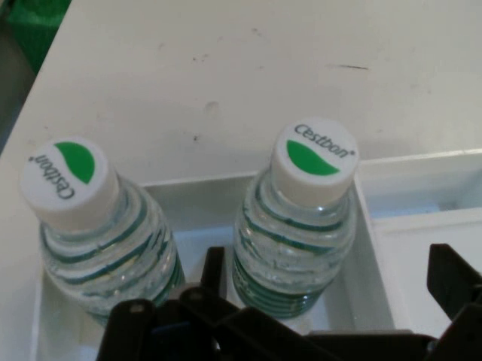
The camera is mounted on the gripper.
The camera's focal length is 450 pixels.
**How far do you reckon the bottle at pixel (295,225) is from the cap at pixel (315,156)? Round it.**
Approx. 0.04 m

